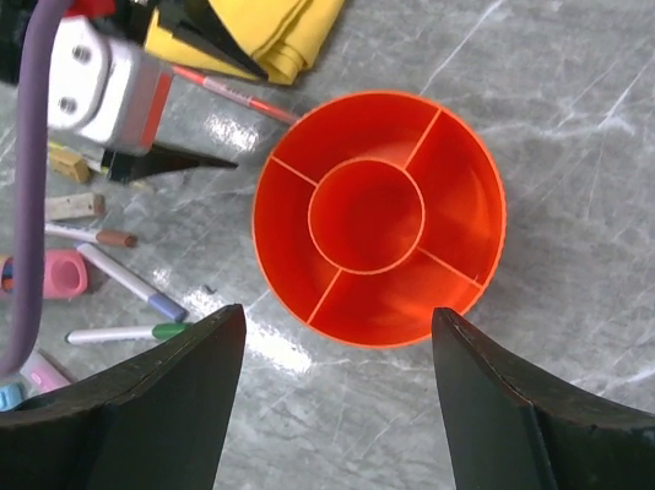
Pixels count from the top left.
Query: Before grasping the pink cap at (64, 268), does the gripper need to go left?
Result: Yes
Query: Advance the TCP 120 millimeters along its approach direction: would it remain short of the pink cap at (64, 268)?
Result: Yes
